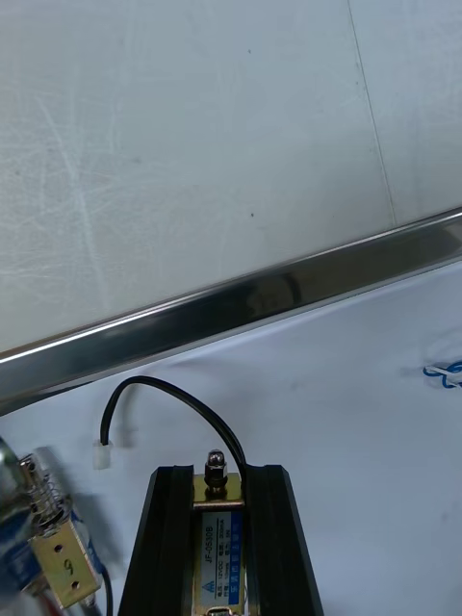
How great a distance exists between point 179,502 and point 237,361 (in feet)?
0.168

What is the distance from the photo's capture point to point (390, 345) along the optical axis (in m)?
0.131

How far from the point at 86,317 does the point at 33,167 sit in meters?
0.049

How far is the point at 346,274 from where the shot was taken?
12.3 cm

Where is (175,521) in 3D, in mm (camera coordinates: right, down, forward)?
(-10, 49, 82)

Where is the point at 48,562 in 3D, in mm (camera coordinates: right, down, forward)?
(-56, 86, 122)

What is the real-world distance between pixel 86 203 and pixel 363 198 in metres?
0.089

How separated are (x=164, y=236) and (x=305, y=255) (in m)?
0.047

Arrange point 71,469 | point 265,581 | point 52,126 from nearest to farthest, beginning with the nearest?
point 265,581, point 52,126, point 71,469

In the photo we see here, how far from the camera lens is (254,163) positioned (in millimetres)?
118

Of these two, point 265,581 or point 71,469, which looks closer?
point 265,581

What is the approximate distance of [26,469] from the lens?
127 millimetres

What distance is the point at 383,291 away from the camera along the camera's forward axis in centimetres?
12.8

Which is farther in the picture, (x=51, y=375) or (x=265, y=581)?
(x=51, y=375)

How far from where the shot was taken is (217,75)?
0.370 feet

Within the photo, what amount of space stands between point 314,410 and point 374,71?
11.2 cm

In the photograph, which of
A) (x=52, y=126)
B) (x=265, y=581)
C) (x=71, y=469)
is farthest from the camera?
(x=71, y=469)

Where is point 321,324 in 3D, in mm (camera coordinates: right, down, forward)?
(34, 9, 128)

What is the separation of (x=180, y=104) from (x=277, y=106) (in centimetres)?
3.0

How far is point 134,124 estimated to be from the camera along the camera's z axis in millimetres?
114

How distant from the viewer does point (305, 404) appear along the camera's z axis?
0.134 m

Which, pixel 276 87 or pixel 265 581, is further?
pixel 276 87

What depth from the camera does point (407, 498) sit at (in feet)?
0.473
